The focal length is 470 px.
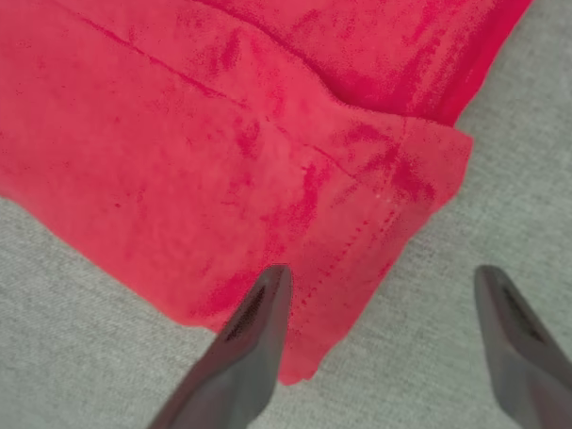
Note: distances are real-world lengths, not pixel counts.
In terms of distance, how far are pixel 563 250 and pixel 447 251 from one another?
33 millimetres

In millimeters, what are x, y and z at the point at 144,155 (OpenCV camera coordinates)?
(-38, -16, 137)

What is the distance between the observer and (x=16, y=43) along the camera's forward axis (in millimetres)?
137

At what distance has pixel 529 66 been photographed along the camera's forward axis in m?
0.111

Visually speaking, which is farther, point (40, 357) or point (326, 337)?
point (40, 357)

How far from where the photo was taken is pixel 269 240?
0.133 metres

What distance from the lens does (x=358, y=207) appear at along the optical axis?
12.2cm

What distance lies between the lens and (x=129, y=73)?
0.133 m

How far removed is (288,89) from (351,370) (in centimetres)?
8.5

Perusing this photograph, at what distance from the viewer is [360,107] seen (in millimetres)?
119

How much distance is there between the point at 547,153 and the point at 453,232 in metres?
0.033

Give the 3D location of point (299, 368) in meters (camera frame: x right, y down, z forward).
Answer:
(0.004, 0.048, 0.143)

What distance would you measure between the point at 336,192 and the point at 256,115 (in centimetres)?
2.9

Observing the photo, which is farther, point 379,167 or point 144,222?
point 144,222

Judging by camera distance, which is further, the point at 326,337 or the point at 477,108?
the point at 326,337

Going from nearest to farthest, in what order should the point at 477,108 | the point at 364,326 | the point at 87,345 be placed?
the point at 477,108, the point at 364,326, the point at 87,345

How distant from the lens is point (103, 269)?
0.151 metres

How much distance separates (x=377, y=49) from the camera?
0.382ft

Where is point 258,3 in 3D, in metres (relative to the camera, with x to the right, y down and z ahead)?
(-0.006, -0.052, 0.121)

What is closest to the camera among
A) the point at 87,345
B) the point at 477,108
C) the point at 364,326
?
the point at 477,108

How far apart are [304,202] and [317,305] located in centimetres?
3.1

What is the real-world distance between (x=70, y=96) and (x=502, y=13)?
0.114m

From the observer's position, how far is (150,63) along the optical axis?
5.15 inches
